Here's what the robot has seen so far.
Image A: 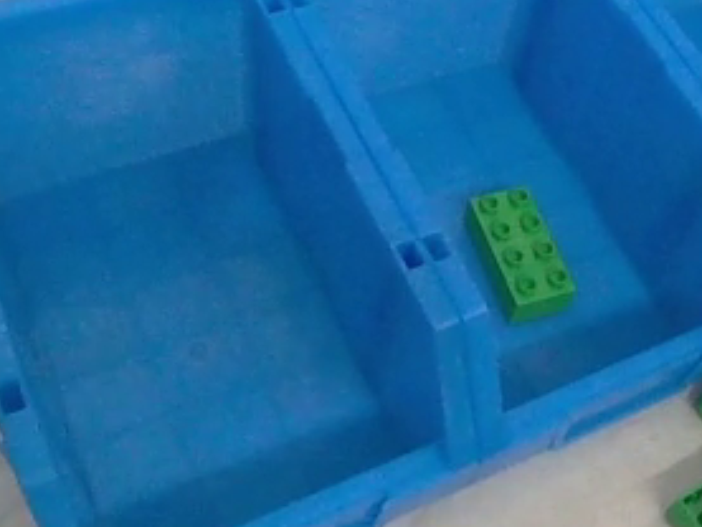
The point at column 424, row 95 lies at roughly 55.1 centimetres from the camera.
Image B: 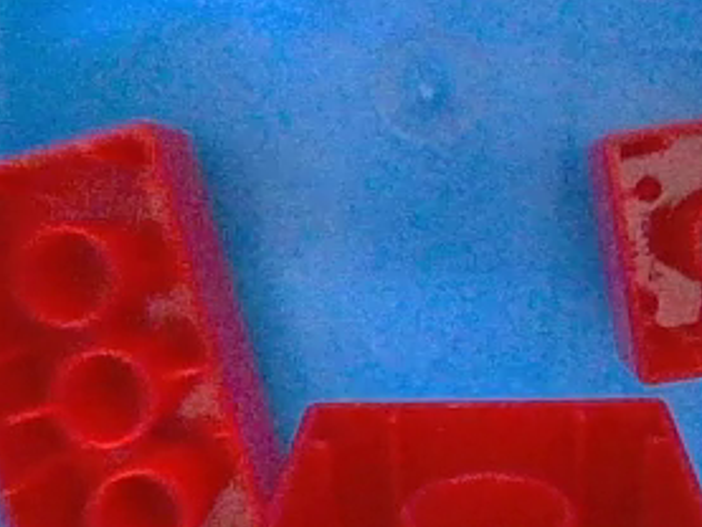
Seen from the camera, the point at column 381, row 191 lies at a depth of 14.7 centimetres.
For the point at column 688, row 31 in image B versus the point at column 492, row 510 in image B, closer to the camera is the point at column 492, row 510 in image B.
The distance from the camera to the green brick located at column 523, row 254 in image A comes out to 47.4 centimetres.
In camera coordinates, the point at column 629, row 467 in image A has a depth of 44.5 centimetres.
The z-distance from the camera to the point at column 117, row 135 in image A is 49.3 centimetres.
